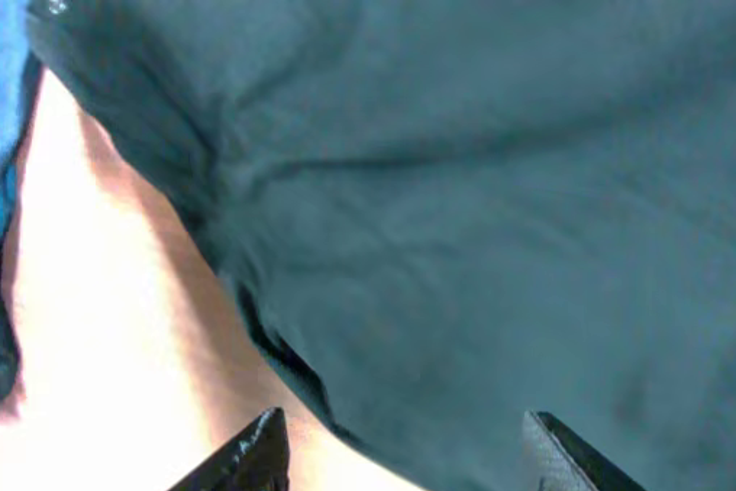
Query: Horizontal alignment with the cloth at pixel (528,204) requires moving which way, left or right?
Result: right
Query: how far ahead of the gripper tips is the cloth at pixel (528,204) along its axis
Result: 105 millimetres
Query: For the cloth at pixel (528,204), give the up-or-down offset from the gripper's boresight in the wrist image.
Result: 14 millimetres up
